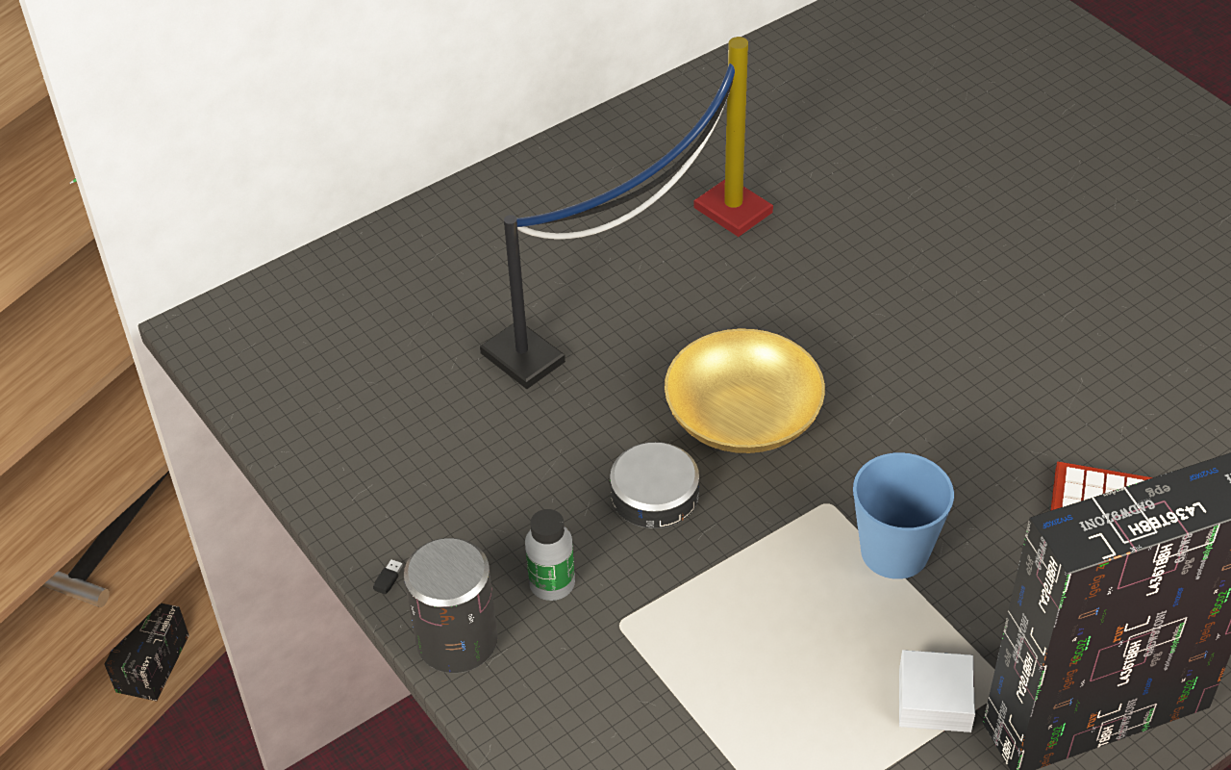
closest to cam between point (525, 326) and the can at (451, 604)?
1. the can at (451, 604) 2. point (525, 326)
1. the can at (451, 604)

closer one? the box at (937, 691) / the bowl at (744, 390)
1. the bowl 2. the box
2. the box

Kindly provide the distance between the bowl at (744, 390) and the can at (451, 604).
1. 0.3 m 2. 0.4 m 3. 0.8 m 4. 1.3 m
2. 0.4 m

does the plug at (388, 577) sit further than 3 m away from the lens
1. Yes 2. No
2. No

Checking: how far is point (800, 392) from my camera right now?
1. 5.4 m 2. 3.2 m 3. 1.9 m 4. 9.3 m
3. 1.9 m

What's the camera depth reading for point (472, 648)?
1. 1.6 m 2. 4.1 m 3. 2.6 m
1. 1.6 m

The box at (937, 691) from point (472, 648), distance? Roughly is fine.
0.4 m

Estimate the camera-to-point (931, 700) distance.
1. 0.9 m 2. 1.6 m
2. 1.6 m

